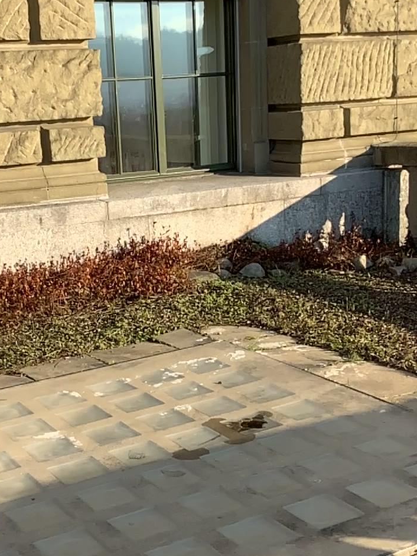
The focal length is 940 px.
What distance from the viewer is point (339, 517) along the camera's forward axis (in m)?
2.83

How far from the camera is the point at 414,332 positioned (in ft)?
15.3

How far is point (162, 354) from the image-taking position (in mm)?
4503

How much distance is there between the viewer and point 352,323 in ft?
15.9

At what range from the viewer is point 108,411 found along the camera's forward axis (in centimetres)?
377

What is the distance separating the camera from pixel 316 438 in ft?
11.2

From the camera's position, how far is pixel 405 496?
9.71ft

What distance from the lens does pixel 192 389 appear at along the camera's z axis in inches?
157
